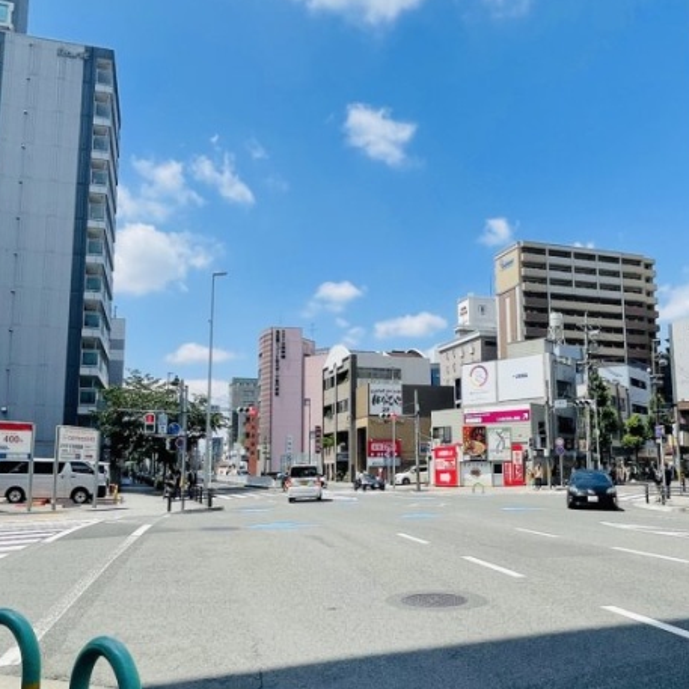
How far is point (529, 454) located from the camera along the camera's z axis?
6337 cm

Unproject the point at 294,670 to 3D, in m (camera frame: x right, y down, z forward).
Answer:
(-0.44, 2.88, 5.78)

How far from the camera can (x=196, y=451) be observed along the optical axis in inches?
2396

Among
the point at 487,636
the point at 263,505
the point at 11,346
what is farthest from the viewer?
the point at 11,346

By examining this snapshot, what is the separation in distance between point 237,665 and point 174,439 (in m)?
33.2

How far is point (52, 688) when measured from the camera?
5.47 metres

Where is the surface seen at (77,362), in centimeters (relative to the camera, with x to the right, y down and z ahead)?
(-2240, 161, 5713)

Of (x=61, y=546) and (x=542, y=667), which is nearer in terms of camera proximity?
(x=542, y=667)

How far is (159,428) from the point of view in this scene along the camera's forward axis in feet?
108

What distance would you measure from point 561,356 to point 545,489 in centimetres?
1975

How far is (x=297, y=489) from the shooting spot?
37120 mm

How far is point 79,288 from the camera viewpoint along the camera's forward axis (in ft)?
191

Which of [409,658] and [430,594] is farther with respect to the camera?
[430,594]

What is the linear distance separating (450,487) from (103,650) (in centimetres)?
6168

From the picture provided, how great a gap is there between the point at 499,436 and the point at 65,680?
6296 cm

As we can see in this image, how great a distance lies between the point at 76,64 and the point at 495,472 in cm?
5342

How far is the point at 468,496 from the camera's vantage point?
43.8m

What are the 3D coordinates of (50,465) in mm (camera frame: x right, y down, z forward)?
(-15571, 6456, 35821)

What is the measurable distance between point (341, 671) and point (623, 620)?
3.33 meters

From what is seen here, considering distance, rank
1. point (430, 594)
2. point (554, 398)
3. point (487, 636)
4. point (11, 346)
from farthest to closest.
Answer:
1. point (554, 398)
2. point (11, 346)
3. point (430, 594)
4. point (487, 636)

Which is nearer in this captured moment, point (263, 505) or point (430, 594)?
point (430, 594)

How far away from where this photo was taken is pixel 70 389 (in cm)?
5644

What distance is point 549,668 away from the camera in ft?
17.9
